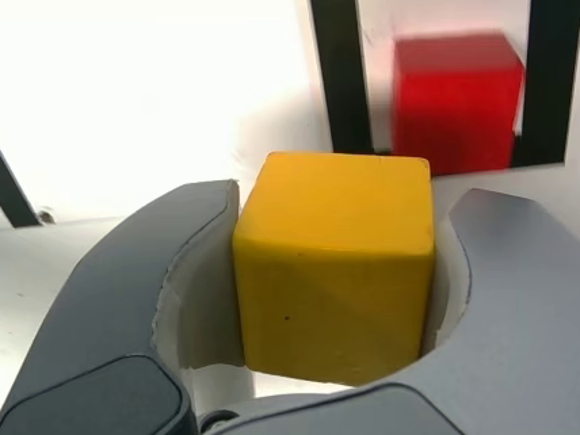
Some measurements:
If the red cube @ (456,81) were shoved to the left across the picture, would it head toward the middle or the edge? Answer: The middle.
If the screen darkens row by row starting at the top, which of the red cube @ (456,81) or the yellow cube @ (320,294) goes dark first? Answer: The red cube.
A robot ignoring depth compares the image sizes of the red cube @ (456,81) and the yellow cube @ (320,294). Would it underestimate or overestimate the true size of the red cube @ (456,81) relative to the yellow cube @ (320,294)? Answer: Underestimate.
